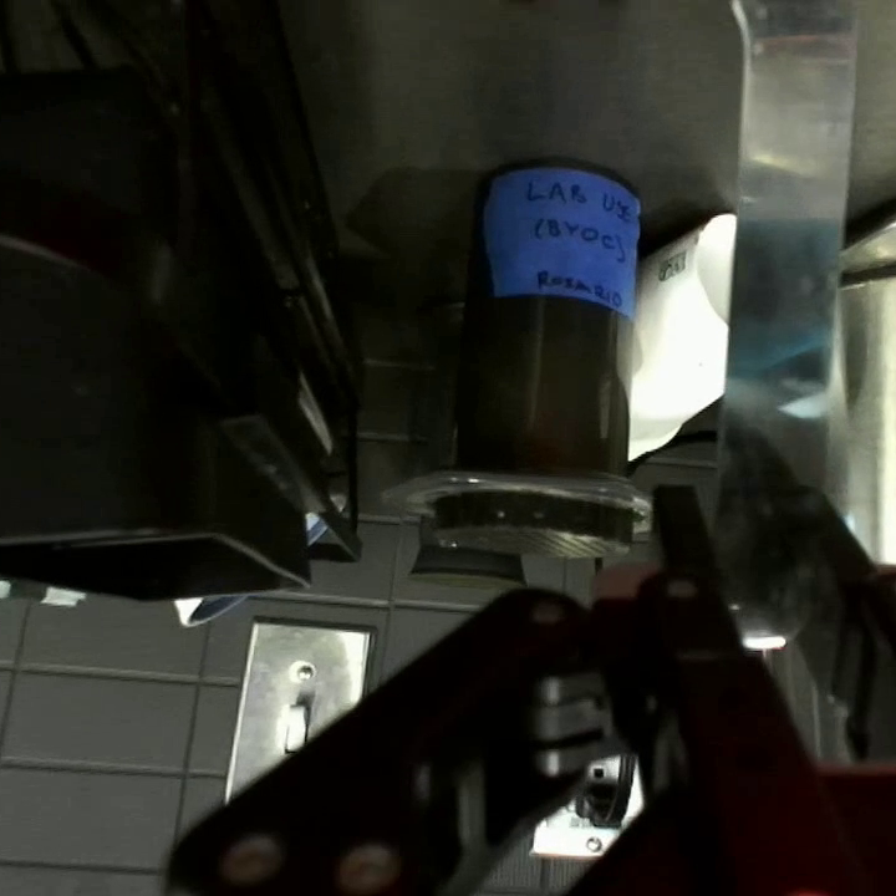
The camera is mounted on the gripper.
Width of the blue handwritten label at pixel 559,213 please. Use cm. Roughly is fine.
5cm.

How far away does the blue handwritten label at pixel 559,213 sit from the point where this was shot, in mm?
312mm.

